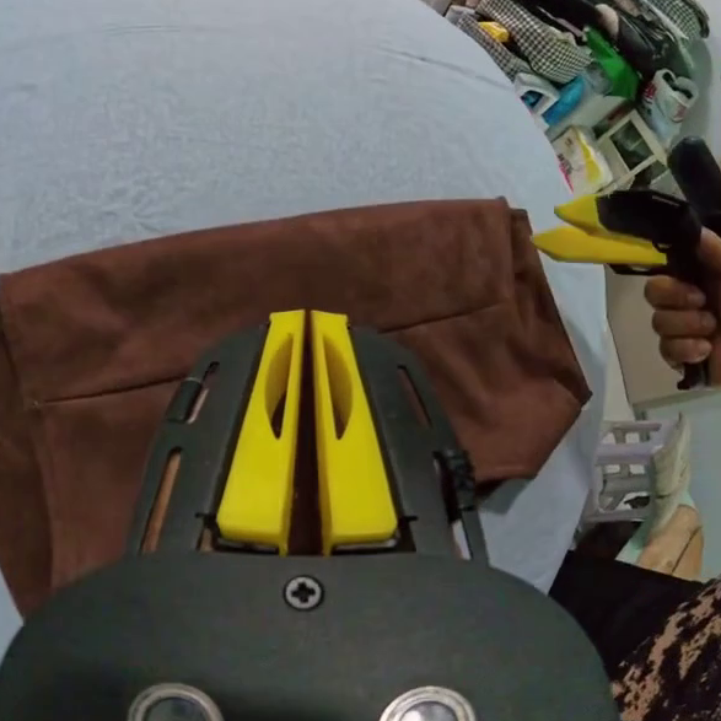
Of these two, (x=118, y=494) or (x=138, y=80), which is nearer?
(x=118, y=494)

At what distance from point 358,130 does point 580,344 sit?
40.2 centimetres

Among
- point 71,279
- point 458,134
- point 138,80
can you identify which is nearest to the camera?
point 71,279

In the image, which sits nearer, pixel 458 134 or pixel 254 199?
pixel 254 199

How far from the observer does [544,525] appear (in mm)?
349

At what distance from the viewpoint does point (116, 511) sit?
7.09 inches

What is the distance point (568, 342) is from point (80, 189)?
0.56 metres

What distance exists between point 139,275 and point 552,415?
396mm

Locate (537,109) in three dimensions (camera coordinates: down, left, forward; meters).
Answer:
(-1.412, -1.113, 1.579)

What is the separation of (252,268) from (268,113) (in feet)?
0.73

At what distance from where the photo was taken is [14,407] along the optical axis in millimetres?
158

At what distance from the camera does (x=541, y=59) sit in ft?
4.10

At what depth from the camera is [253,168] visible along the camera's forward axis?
29.2 centimetres

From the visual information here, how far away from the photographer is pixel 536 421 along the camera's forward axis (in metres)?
0.33

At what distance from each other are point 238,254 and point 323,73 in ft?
1.10

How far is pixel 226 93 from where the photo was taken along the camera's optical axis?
29.7 centimetres

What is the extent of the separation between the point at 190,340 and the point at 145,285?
0.05m

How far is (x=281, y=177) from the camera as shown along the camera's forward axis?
0.991 ft

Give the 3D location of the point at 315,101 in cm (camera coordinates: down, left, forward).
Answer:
(-31.1, 4.5, 34.2)

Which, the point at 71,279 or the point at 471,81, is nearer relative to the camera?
the point at 71,279

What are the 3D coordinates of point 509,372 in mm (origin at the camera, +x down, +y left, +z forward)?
(15, -153, 343)

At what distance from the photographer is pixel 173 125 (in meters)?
0.27

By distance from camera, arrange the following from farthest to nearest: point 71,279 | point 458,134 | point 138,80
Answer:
point 458,134, point 138,80, point 71,279
